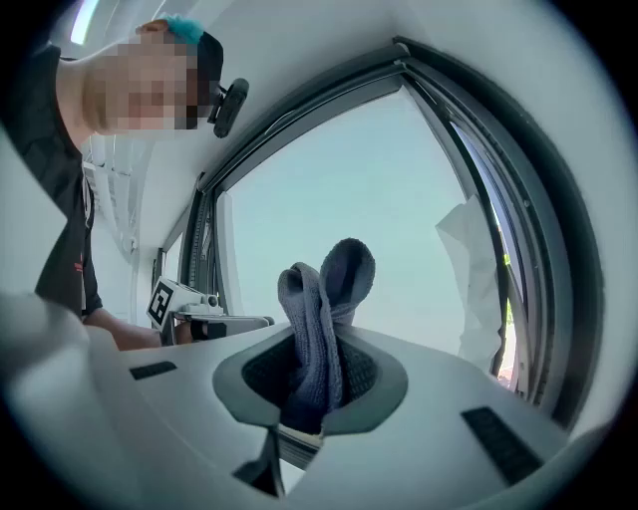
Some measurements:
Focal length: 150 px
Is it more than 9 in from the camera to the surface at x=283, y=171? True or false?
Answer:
True.
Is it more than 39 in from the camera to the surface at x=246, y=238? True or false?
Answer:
False.
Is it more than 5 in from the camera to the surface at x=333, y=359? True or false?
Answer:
False.
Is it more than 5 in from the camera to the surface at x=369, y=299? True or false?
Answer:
True.
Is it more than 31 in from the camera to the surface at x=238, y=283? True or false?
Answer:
False.
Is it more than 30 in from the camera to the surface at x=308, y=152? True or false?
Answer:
False.
